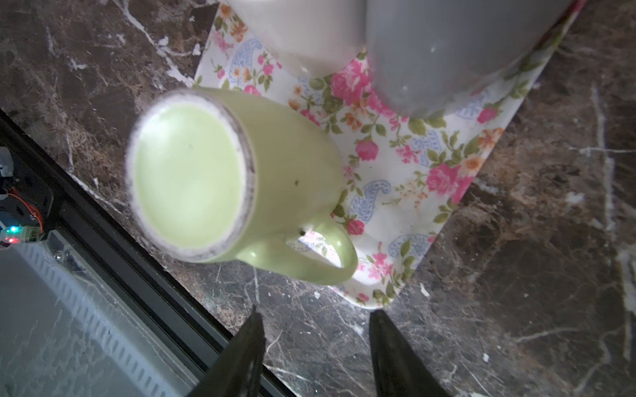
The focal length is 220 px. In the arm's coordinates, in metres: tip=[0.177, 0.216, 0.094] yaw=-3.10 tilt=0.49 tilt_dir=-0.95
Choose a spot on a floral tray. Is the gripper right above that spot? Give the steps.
Floral tray: at (411, 161)
Where the gripper would land: (345, 258)
Offset right in the image ≈ 0.047 m
Offset up in the image ≈ 0.069 m
Image right, in the arm's axes = (cos(yaw), sin(yaw)) = (cos(-3.10), sin(-3.10)) = (-0.999, -0.042)
Image up, in the arm's axes = (-sin(yaw), cos(yaw)) = (0.042, -0.999)
Move = offset right × image right + offset up × image up = 0.047 × (-0.999, -0.042) + 0.069 × (0.042, -0.999) = (-0.044, -0.071) m
Goal = tip + move = (0.177, 0.216) + (-0.044, -0.071) = (0.133, 0.145) m
Distance to move = √((-0.044)² + (-0.071)²) = 0.084 m
Lined up (within 0.02 m)? 0.084 ≥ 0.02, so no
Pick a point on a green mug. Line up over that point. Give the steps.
Green mug: at (235, 181)
Where the gripper would land: (345, 258)
Offset right in the image ≈ -0.021 m
Offset up in the image ≈ 0.057 m
Image right, in the arm's axes = (cos(yaw), sin(yaw)) = (cos(-3.10), sin(-3.10)) = (-0.999, -0.042)
Image up, in the arm's axes = (-sin(yaw), cos(yaw)) = (0.042, -0.999)
Move = offset right × image right + offset up × image up = -0.021 × (-0.999, -0.042) + 0.057 × (0.042, -0.999) = (0.023, -0.056) m
Goal = tip + move = (0.177, 0.216) + (0.023, -0.056) = (0.200, 0.160) m
Distance to move = √(0.023² + (-0.056)²) = 0.061 m
Already lined up (within 0.02 m)? 0.061 ≥ 0.02, so no
